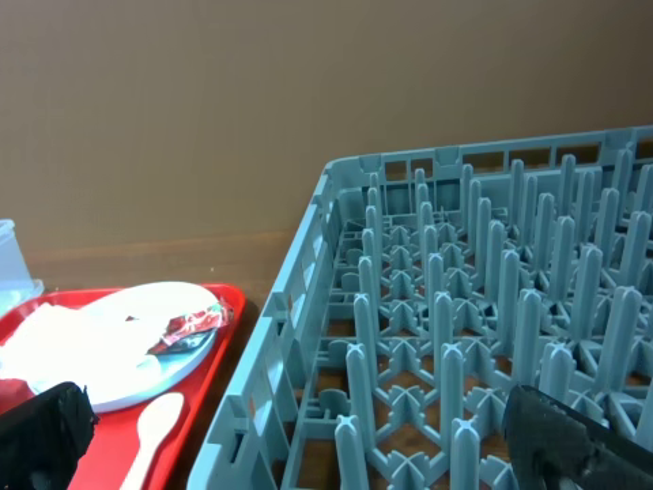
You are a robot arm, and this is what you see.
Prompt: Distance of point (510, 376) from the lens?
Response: 34.0 cm

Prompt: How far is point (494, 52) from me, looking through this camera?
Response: 52.5 cm

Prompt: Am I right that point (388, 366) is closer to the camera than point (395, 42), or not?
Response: yes

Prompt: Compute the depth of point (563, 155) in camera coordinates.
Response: 55.1 cm

